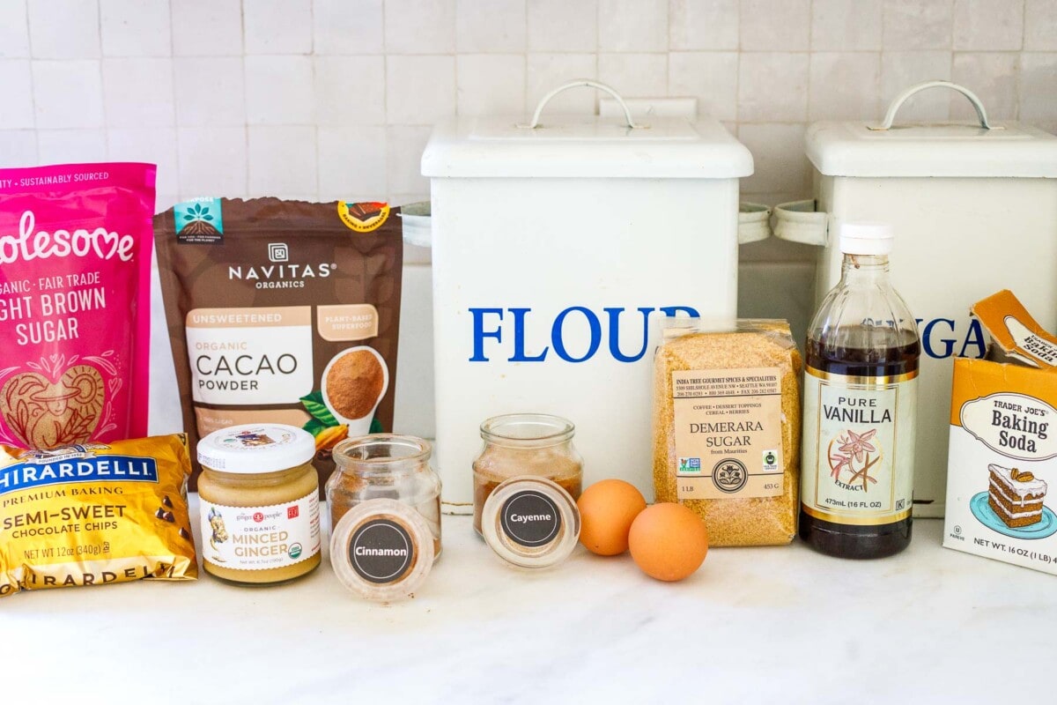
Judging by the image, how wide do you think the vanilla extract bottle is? approximately 0.068 meters
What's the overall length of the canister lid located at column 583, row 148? approximately 0.208 meters
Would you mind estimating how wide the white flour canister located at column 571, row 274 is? approximately 0.210 meters
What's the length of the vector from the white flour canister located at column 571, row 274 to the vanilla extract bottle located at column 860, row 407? approximately 0.208 meters
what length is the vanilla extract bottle approximately 0.210 meters
